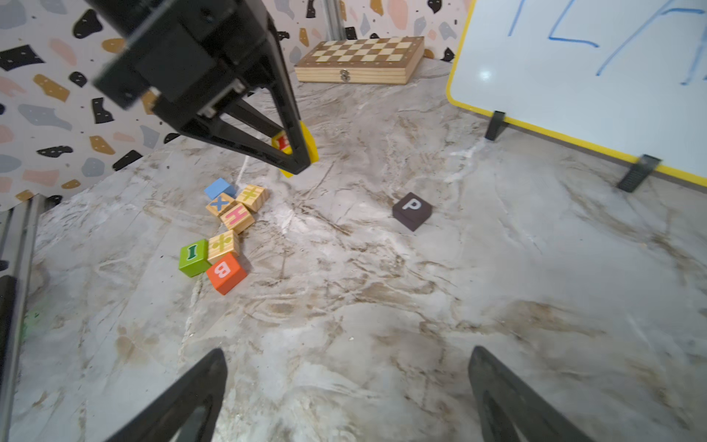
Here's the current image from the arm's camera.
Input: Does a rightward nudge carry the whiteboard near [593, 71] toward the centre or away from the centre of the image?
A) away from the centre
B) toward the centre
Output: A
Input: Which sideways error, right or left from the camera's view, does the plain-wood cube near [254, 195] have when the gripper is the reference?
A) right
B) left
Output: B
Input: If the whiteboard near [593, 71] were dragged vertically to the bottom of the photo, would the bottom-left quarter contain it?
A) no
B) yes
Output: A
